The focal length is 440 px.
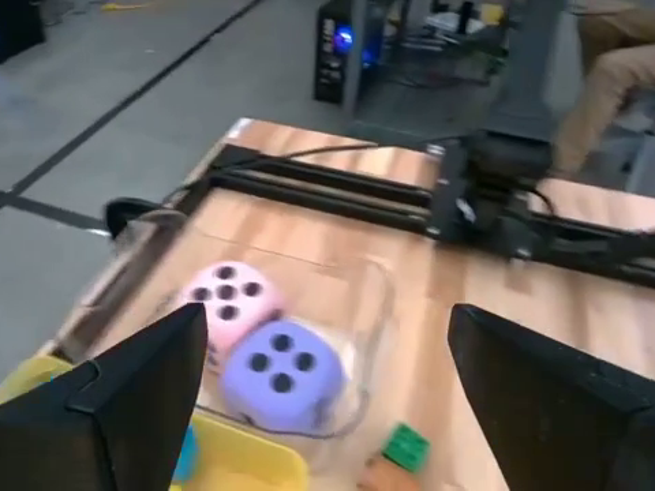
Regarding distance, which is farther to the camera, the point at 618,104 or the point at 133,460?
the point at 618,104

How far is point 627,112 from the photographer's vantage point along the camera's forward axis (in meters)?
2.022

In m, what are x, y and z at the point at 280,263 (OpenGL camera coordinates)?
(-0.058, -0.022, -0.532)

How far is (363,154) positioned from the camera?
2.291ft

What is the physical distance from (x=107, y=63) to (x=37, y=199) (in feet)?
4.447

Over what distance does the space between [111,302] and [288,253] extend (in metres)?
0.210

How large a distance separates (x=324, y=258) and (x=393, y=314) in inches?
4.33

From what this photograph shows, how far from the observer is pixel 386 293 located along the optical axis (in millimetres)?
511

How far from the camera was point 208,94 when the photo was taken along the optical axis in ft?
8.064

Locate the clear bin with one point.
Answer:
(369, 313)

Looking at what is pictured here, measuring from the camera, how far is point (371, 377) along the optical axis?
435 mm

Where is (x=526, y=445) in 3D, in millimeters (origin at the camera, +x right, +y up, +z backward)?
(35, -36, -81)

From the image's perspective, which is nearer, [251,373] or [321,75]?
[251,373]

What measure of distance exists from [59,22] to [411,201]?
3703mm

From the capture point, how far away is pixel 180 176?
192.9 centimetres

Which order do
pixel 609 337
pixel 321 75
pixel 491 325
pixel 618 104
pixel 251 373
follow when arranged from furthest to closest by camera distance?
pixel 321 75 > pixel 618 104 > pixel 609 337 > pixel 251 373 > pixel 491 325

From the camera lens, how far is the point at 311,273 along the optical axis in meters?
0.525

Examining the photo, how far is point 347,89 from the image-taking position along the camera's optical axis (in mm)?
1899
